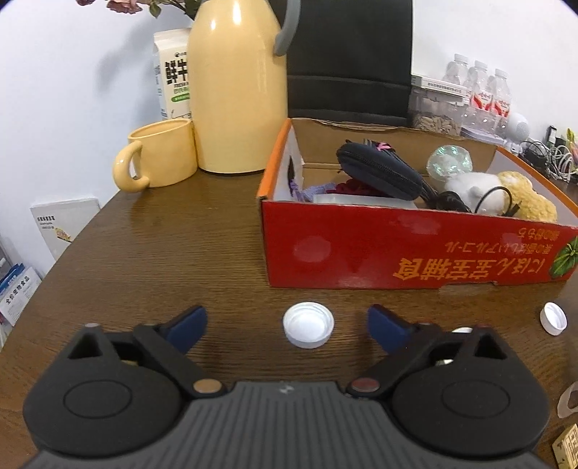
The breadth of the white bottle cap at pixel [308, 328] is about 3.1 cm.
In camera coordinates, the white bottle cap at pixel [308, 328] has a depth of 15.2 cm.
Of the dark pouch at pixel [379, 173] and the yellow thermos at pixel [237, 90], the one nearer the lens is the dark pouch.
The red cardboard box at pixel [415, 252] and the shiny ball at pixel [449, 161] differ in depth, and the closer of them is the red cardboard box.
